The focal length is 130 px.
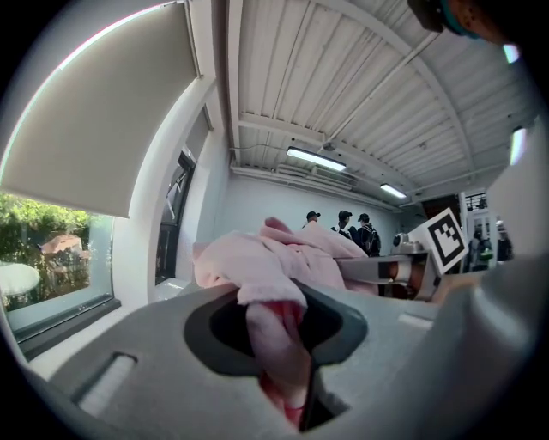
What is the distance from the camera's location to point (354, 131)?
67.86 inches

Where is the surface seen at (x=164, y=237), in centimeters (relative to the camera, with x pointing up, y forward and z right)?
(-25.6, 130.4, -134.6)

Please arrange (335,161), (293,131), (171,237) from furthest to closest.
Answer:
1. (335,161)
2. (293,131)
3. (171,237)

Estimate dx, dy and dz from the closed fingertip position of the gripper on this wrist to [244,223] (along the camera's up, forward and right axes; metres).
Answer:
(-0.118, 2.999, -0.714)

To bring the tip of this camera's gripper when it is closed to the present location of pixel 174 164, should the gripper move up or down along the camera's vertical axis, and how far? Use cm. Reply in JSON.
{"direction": "up", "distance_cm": 43.8}

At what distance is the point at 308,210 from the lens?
3497 mm

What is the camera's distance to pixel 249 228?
311.8 centimetres

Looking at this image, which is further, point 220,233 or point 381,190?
point 381,190

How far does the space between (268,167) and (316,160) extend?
4.901ft

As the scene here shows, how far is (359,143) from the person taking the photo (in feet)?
6.413

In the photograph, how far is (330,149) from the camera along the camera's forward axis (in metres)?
1.777

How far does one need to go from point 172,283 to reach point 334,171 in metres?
3.678

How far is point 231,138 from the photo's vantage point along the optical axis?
2229mm

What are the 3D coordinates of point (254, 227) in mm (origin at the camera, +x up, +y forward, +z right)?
(-257, 3148, -479)

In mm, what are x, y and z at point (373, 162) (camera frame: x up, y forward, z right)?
(1113, 2168, 2054)

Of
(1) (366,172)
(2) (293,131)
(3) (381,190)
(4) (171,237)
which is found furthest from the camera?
(3) (381,190)

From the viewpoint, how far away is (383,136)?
1.598 m

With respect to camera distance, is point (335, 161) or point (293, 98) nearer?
point (293, 98)

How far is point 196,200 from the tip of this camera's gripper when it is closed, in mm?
1742

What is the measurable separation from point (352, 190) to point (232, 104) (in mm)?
3833

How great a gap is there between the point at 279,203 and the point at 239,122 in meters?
2.108

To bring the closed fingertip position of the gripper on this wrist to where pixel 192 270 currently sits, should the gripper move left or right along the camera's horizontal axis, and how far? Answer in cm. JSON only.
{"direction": "left", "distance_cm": 102.9}

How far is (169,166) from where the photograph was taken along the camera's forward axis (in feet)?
2.370

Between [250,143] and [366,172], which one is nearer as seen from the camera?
[250,143]

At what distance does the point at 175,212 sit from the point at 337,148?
8.781 feet

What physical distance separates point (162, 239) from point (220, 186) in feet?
4.613

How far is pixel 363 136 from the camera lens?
5.814ft
